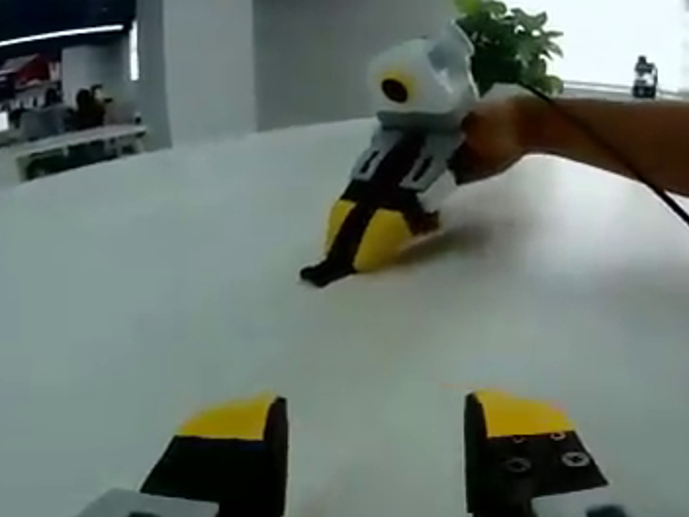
Estimate depth: the spot at pixel <505, 410>. Report lengths in millimetres. Roughly is fine. Just the number.
99
Depth reading at the spot at pixel <155, 414>, in millimetres? Roughly is fine. Just the number.
168
Ranking the spot at pixel <496, 149> and the spot at pixel <570, 351> by distance from the camera, which comes out farther?
spot at pixel <496, 149>
